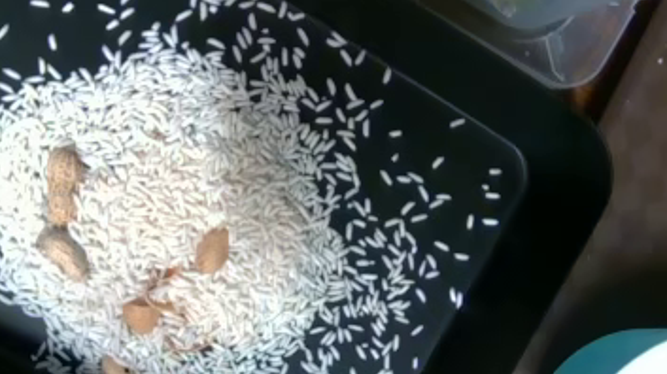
Can you tell how far the surface at (365, 21) is from the camera, in cm? Leave out the unit.
22.8
Tell me how far into the scene the surface at (541, 142) sits, measured from the camera. Use cm. Leave out the unit.
24.2
what is distance of the surface at (426, 186) to the camera
Use cm. Leave out the unit.
24.9
The surface at (189, 225) — depth, in cm? Leave out the unit.
22.6
how far away is the surface at (203, 278) from the camera in this shot
Use cm. Leave out the unit.
22.7
How far are the surface at (203, 278) and the surface at (138, 342) from each other, in cm? Leave out the unit.
3.5
Tell me the distance from the camera to the surface at (138, 342). Use cm. Leave out the unit.
22.5
